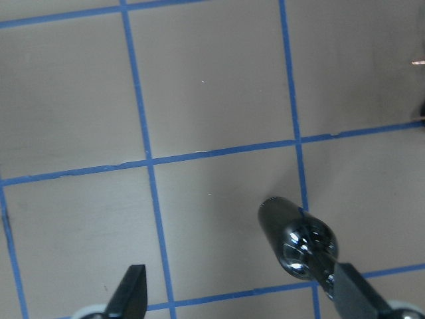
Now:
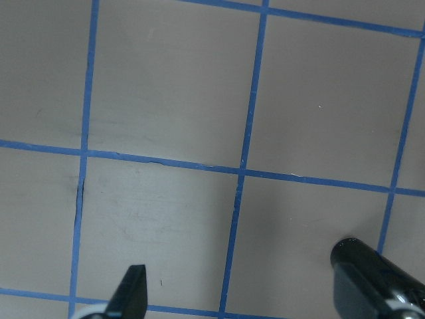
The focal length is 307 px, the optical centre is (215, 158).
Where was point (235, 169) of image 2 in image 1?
[142, 161]
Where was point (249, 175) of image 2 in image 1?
[157, 164]
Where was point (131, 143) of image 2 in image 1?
[38, 163]
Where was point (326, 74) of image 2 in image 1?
[199, 50]
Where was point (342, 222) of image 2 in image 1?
[260, 184]
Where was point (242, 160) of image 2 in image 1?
[146, 151]
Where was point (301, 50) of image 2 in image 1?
[169, 35]
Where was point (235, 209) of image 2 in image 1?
[154, 199]
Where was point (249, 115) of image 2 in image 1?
[140, 107]
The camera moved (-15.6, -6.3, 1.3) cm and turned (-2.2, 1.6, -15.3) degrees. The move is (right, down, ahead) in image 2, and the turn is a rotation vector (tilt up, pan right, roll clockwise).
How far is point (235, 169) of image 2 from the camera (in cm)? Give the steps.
Same point in image 1: (142, 161)
Lens distortion: small
Corrected for the turn = (142, 161) rotated by (2.2, -1.6, 15.3) degrees = (136, 129)
Parallax in x = 136 - 235 = -99 px
Pixels from centre = 136 - 215 = -79 px
Depth = (focal length * move right - pixels from centre * move ahead) / parallax = (307 * (-15.6) - (-79) * 1.3) / (-99) = (-4789.2 - (-102.7)) / (-99) = -4686.5 / (-99) = 47.3 cm
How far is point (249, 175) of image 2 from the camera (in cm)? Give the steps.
Same point in image 1: (157, 164)
Lens distortion: small
Corrected for the turn = (157, 164) rotated by (2.2, -1.6, 15.3) degrees = (150, 136)
Parallax in x = 150 - 249 = -99 px
Pixels from centre = 150 - 215 = -65 px
Depth = (focal length * move right - pixels from centre * move ahead) / parallax = (307 * (-15.6) - (-65) * 1.3) / (-99) = (-4789.2 - (-84.5)) / (-99) = -4704.7 / (-99) = 47.5 cm
